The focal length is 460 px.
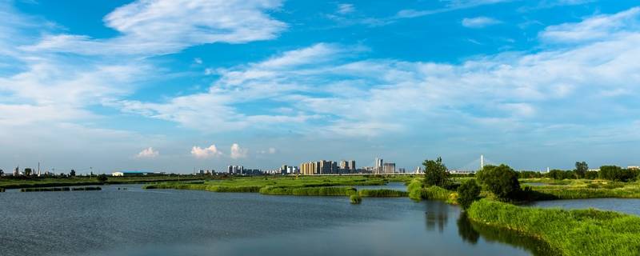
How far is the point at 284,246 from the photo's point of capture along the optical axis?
2977cm

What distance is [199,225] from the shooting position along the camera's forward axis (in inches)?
1582

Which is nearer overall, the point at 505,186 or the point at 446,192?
the point at 505,186

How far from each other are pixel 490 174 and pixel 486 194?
3195 mm

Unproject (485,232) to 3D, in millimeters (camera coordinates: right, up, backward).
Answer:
(13226, -8358, -36844)

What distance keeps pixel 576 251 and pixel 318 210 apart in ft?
106

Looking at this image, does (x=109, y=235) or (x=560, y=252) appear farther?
(x=109, y=235)

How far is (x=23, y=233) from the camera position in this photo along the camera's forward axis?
3500 centimetres

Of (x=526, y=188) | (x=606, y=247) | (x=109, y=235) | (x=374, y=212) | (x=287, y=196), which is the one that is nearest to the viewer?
(x=606, y=247)

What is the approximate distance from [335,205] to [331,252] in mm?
32773

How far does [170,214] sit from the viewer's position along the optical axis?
4903 cm

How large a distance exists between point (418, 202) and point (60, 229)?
141 ft

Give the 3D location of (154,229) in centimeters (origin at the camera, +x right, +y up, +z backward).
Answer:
(-1361, -829, -3772)

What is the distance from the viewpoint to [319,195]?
79.8 meters

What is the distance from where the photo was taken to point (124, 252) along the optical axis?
90.5ft

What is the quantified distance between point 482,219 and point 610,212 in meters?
10.1

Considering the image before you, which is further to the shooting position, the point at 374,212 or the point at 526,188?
the point at 526,188

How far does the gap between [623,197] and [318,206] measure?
46388 millimetres

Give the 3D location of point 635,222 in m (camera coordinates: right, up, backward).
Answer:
(19.00, -5.66, -27.70)

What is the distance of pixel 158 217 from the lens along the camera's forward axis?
153ft

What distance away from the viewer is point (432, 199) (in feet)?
228

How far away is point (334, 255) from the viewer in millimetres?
26828

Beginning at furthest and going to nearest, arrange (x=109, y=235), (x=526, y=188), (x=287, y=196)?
(x=287, y=196)
(x=526, y=188)
(x=109, y=235)
